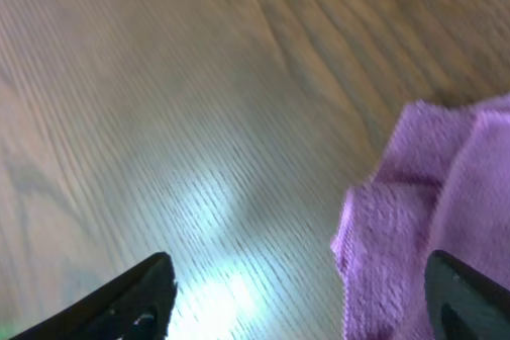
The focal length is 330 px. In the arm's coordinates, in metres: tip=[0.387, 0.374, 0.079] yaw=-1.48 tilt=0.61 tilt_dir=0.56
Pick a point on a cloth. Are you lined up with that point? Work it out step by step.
Cloth: at (492, 187)
Going straight down, the gripper lands at: (340, 241)
Gap right in the image ≈ 0.068 m
Gap up in the image ≈ 0.026 m
Image right, in the arm's axes = (cos(yaw), sin(yaw)) = (cos(-1.48), sin(-1.48)) = (0.091, -0.996)
Image up, in the arm's axes = (-sin(yaw), cos(yaw)) = (0.996, 0.091)
Move = gap right * image right + gap up * image up = 0.068 * (0.091, -0.996) + 0.026 * (0.996, 0.091) = (0.032, -0.065) m
New position = tip + move = (0.387, 0.374) + (0.032, -0.065) = (0.419, 0.309) m
Length of the move = sqrt(0.032^2 + (-0.065)^2) = 0.072 m
Lined up (within 0.02 m)? 0.072 >= 0.02, so no
